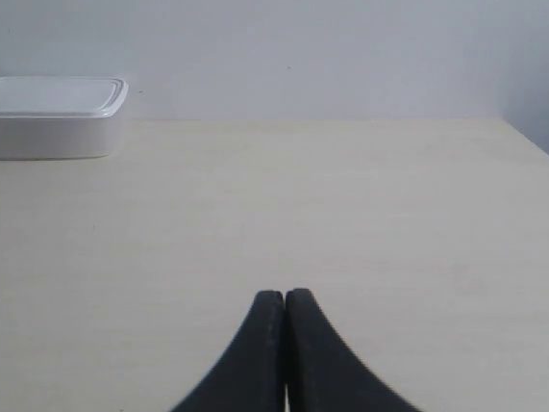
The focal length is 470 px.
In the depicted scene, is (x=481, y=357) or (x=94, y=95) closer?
(x=481, y=357)

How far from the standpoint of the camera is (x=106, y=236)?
46.3cm

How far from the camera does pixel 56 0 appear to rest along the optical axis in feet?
2.015

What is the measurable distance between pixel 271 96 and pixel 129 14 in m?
0.224

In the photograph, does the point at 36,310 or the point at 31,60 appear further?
the point at 31,60

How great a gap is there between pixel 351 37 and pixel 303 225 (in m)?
0.326

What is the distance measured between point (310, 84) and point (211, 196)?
0.899ft

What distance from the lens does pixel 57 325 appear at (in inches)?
14.42

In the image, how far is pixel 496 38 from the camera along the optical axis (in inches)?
27.18

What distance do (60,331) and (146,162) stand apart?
0.910ft

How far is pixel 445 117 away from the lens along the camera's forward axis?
0.756 m

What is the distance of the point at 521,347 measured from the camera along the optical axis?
36.4cm

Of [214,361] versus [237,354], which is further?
[214,361]

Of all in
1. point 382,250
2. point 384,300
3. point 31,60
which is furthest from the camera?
point 31,60

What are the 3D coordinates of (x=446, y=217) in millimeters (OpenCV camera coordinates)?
(187, 12, 515)

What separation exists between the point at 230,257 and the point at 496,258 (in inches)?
9.98

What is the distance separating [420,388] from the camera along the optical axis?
33.0 centimetres

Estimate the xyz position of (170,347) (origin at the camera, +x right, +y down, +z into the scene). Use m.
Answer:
(-0.076, 0.103, 0.353)

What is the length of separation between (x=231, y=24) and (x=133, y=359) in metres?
0.473

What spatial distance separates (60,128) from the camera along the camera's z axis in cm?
56.6

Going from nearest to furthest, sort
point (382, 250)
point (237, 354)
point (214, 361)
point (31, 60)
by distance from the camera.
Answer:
point (237, 354) → point (214, 361) → point (382, 250) → point (31, 60)

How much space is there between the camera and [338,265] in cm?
43.9

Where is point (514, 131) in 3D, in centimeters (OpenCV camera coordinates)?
(37.1, -11.5, 73.4)
